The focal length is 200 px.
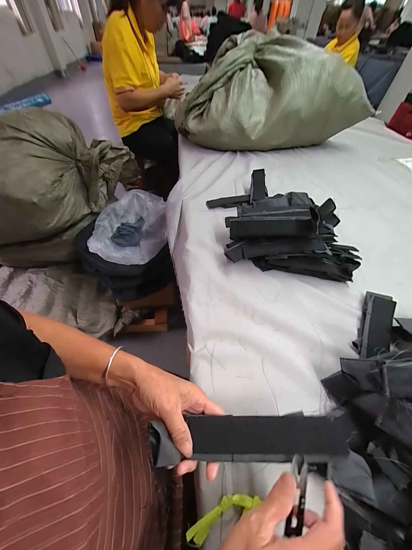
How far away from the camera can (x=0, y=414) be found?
0.14 meters

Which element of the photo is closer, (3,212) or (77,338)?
(77,338)

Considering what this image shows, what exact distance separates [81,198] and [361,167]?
1.27m

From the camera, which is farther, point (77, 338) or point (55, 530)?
point (77, 338)

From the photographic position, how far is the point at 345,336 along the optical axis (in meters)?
0.40

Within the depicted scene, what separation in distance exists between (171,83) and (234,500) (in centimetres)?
150.8

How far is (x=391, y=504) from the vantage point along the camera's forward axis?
0.788ft

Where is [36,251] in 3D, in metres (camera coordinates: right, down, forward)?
(-0.855, -0.111, 1.001)

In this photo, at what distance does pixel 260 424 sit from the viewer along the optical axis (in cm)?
24.1

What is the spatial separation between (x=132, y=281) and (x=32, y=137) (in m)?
0.70

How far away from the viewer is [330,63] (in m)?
0.83

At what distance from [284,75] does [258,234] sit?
792 millimetres

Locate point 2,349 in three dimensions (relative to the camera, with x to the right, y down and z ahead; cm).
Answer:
(-19.8, 7.3, 18.6)

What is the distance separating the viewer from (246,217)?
0.50 m

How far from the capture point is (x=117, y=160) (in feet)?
3.36

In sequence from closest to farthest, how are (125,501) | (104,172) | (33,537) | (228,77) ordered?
(33,537)
(125,501)
(228,77)
(104,172)

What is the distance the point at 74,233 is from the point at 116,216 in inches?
10.28

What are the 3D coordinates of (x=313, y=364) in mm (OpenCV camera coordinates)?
(195, 166, 370)

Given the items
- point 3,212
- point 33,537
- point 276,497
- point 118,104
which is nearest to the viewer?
point 33,537

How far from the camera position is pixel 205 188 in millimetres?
756

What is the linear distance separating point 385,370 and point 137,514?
36.5cm

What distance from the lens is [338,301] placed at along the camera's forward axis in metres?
0.46

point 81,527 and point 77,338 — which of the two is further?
point 77,338
